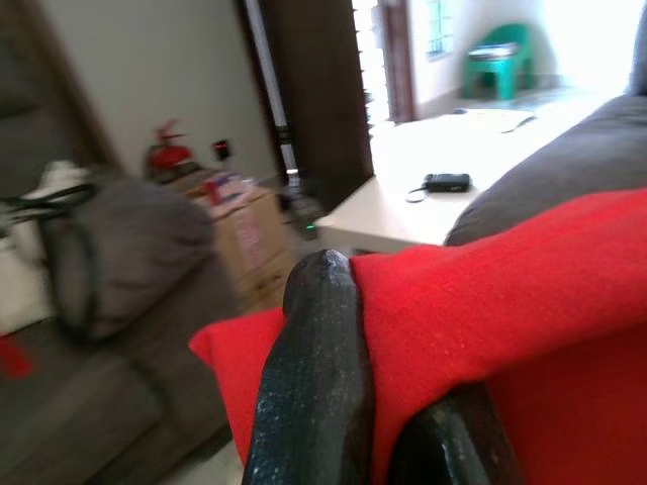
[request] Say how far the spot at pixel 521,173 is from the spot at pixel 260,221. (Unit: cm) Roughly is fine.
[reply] 65 cm
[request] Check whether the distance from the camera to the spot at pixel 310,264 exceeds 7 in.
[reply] no
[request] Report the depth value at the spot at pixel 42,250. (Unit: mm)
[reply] 691 mm
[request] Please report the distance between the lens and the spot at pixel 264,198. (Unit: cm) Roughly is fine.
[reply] 103 cm
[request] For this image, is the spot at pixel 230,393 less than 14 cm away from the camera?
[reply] yes
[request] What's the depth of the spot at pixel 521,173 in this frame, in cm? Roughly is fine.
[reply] 55 cm
